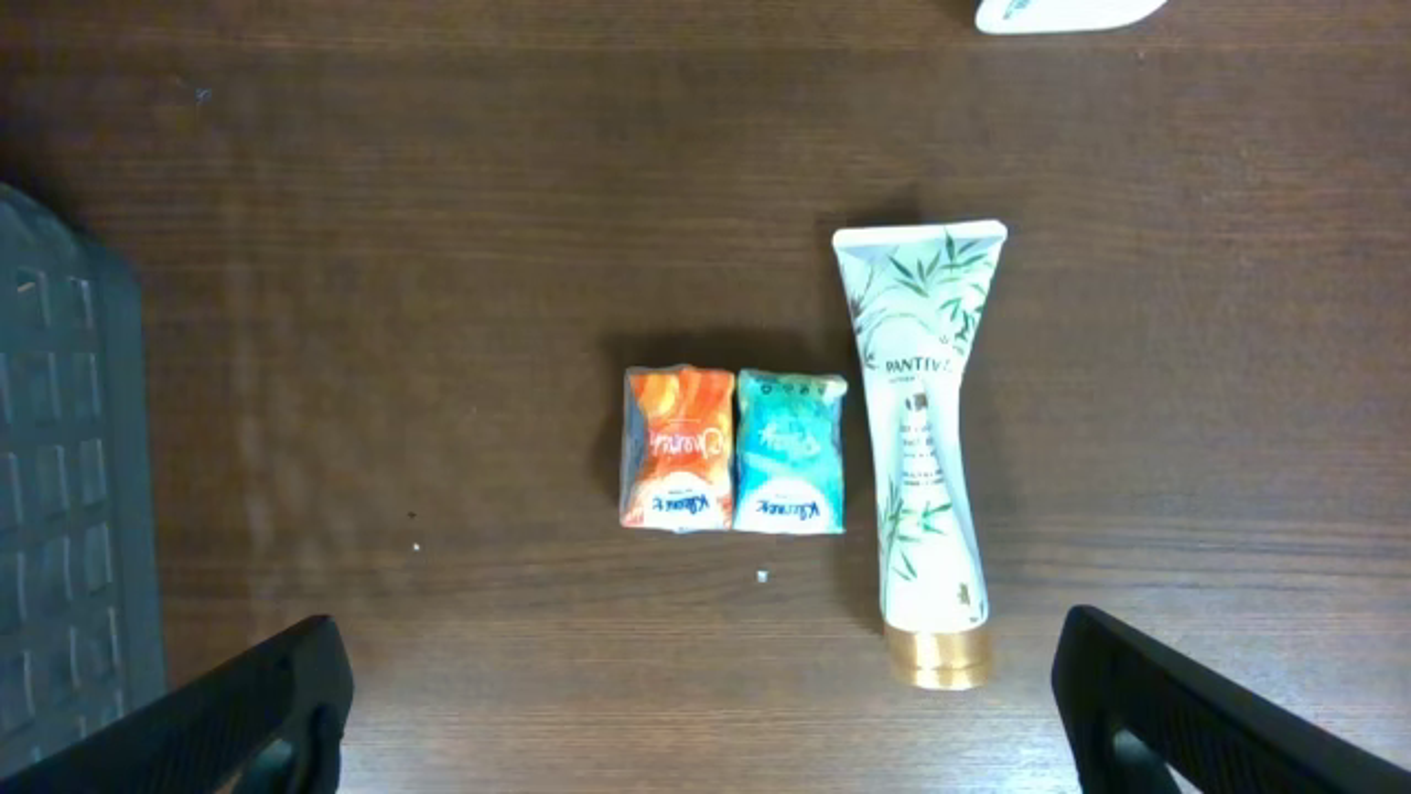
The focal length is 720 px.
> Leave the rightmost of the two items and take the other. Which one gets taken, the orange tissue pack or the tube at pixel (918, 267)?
the orange tissue pack
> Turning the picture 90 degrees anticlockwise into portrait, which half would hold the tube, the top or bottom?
top
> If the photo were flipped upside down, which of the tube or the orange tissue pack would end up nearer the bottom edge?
the tube
